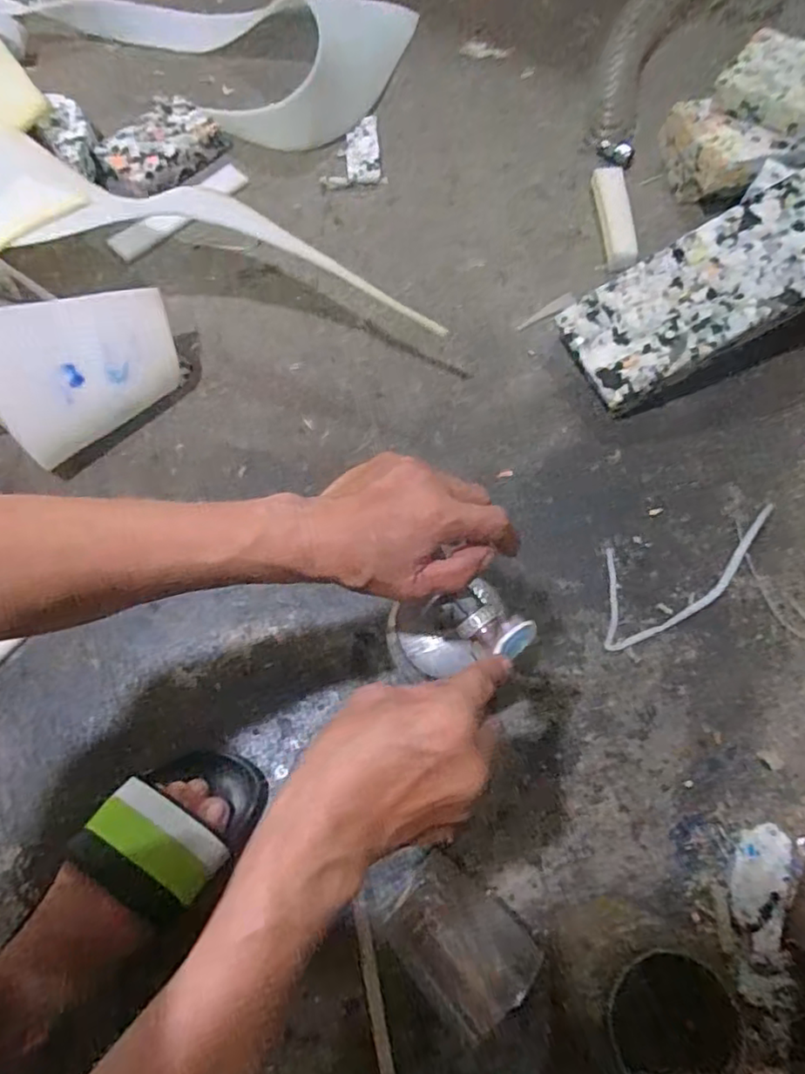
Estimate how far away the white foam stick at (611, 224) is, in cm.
74.4
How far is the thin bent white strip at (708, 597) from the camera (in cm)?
59.1
